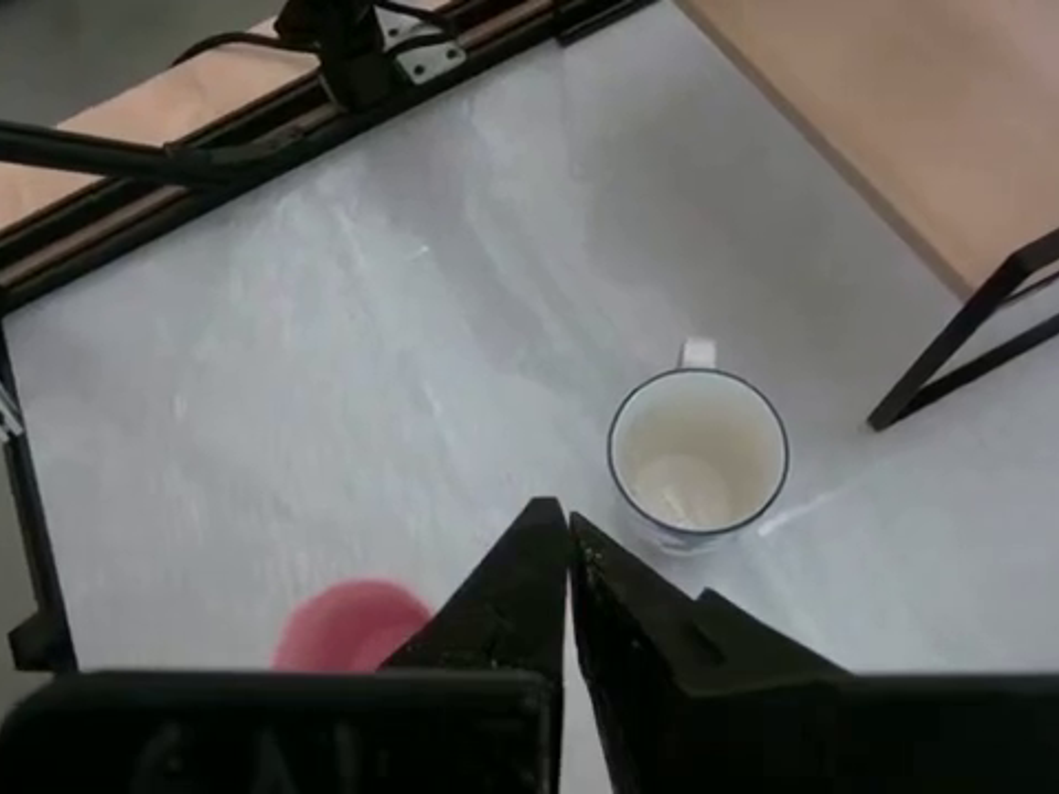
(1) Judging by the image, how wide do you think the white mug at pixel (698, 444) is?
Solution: Close to 85 millimetres.
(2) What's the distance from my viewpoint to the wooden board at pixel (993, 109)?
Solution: It's about 339 millimetres away.
